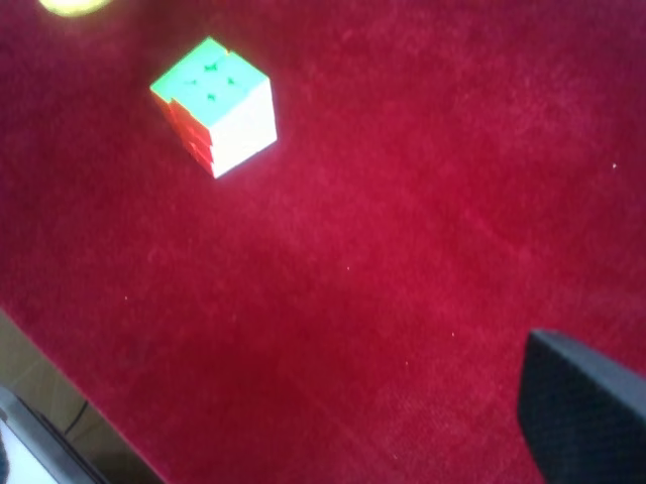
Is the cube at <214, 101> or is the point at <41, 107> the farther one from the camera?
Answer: That would be the point at <41, 107>.
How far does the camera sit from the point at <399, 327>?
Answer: Around 38.3 cm.
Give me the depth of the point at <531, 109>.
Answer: Close to 46.6 cm.
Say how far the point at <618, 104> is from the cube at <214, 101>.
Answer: I'd say 29.8 cm.
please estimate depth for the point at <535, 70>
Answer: Around 48.5 cm.
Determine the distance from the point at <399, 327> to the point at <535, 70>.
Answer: approx 24.4 cm
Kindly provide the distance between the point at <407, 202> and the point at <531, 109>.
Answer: approx 12.7 cm
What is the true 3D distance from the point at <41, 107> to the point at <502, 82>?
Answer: Somewhere around 34.7 cm.
